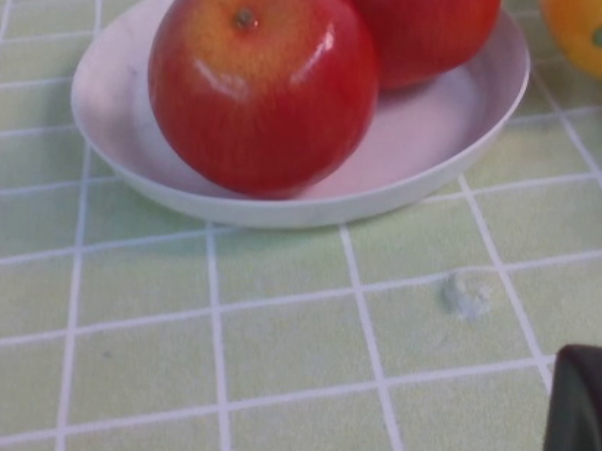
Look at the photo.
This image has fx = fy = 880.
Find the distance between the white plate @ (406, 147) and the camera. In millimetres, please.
346 mm
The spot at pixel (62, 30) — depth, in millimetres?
442 mm
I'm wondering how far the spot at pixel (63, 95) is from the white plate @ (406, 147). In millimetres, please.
160 mm
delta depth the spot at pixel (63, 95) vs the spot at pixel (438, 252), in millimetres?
93 mm
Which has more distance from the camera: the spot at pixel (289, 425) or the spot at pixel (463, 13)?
the spot at pixel (463, 13)
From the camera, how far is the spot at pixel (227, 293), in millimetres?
300 mm
